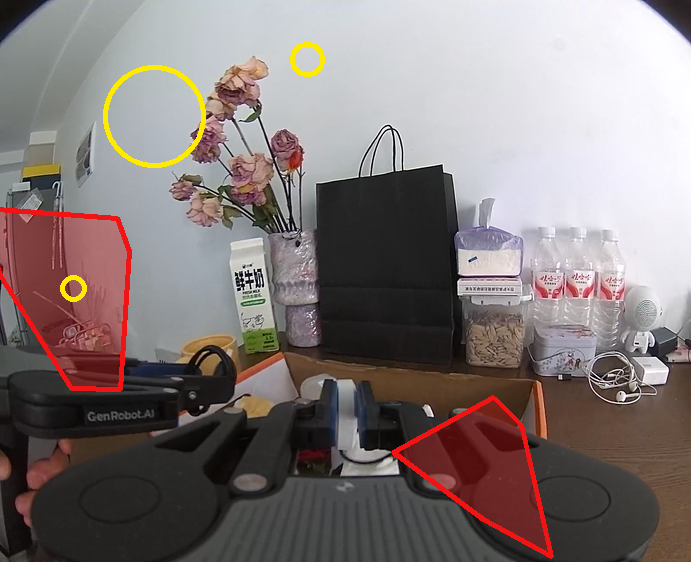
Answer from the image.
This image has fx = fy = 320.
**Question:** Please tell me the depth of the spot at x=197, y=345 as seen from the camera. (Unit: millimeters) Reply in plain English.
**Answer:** The range from the camera to the spot at x=197, y=345 is 500mm.

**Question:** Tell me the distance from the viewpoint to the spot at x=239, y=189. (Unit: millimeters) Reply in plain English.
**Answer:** From where the picture was taken, the spot at x=239, y=189 is about 523mm away.

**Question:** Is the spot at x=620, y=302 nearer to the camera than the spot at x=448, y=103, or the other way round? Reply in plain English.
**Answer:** Of the spot at x=448, y=103 and the spot at x=620, y=302, the camera is closer to the spot at x=620, y=302.

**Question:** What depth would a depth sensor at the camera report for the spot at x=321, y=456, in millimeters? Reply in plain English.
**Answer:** From the lens, the spot at x=321, y=456 is about 277mm away.

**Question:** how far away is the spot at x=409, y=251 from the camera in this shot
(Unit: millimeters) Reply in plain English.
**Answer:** Measured from the camera, the spot at x=409, y=251 is 511mm away.

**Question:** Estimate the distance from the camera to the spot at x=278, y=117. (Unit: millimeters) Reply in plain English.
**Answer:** Relative to the camera, the spot at x=278, y=117 sits at a depth of 678mm.

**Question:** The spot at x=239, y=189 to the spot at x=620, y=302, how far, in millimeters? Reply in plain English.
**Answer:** Measured point to point, the spot at x=239, y=189 and the spot at x=620, y=302 are 707mm apart.

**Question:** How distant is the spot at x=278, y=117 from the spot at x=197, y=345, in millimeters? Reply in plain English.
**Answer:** distance from the spot at x=197, y=345 to the spot at x=278, y=117 is roughly 572mm

